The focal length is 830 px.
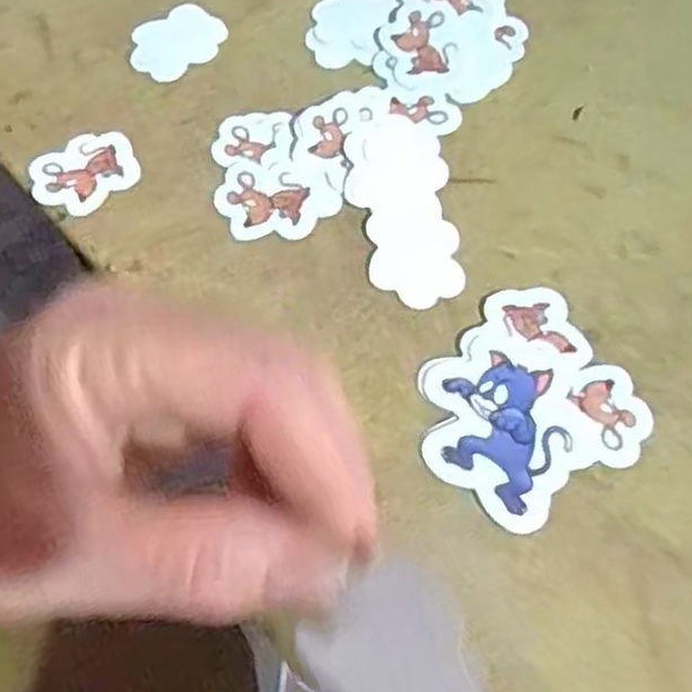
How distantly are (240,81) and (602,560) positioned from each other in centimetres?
22.8

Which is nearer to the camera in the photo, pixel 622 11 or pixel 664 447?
pixel 664 447

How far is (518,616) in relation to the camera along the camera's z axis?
260mm

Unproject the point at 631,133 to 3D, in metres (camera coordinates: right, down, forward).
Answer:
(0.112, -0.084, 0.331)

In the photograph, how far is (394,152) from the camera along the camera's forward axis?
32.2 cm

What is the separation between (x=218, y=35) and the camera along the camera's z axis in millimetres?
347

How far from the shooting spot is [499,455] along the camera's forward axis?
277 millimetres

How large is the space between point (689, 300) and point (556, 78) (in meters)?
0.11

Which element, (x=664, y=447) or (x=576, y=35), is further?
(x=576, y=35)

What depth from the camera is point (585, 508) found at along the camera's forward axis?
272mm

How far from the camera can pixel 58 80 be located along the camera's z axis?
0.34 metres

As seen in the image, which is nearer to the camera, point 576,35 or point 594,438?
point 594,438

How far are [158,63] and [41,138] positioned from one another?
5.8 cm

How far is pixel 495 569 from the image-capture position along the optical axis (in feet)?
0.87

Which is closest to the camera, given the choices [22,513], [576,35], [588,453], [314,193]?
[22,513]

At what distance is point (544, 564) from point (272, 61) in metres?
0.22

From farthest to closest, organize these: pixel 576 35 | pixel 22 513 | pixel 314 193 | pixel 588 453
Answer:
pixel 576 35 > pixel 314 193 > pixel 588 453 > pixel 22 513

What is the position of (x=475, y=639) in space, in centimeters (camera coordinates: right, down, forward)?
(3.9, 8.8, 25.7)

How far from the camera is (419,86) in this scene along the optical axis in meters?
0.34

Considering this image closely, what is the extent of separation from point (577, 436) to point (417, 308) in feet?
0.23

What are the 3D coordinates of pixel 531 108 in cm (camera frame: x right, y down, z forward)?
(7.4, -9.5, 33.2)

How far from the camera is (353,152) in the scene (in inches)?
12.63

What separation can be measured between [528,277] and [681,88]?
0.369 feet
